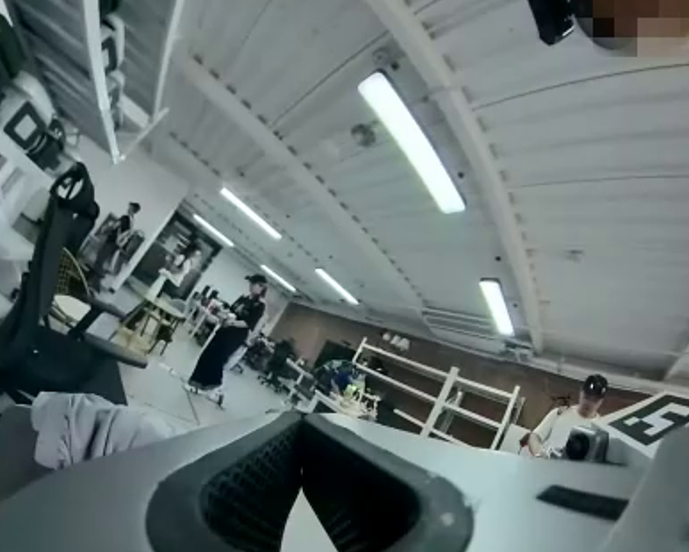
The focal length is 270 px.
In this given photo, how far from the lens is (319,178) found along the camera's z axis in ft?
10.607

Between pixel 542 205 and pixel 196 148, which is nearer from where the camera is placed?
pixel 542 205

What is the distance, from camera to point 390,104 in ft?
5.114

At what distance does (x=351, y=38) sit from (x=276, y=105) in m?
1.160

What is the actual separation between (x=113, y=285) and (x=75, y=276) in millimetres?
3528

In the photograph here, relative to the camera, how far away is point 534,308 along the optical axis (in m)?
3.194

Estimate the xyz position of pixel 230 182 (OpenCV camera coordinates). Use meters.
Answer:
(-1.906, -1.624, 4.181)

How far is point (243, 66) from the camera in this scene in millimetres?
2094

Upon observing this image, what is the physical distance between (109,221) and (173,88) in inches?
106.23

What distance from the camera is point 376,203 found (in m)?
3.165

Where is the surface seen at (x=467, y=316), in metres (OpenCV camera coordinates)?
(2.009, 0.640, 4.281)

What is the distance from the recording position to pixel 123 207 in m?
3.715

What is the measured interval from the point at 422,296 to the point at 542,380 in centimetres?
242.7

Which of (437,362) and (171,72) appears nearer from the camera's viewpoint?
(171,72)

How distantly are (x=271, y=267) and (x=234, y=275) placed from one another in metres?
0.653

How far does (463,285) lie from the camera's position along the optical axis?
372.2 centimetres

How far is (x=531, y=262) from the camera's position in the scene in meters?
2.684

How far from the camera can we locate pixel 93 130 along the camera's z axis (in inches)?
41.97

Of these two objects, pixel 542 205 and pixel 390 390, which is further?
pixel 390 390

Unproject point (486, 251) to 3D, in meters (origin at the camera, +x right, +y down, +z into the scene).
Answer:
(1.576, -0.265, 2.878)

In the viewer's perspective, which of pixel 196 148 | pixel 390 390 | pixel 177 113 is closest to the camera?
pixel 177 113

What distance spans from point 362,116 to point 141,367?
2384mm

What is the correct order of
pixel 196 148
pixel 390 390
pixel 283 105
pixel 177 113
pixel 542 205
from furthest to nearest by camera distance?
pixel 390 390 → pixel 196 148 → pixel 177 113 → pixel 283 105 → pixel 542 205
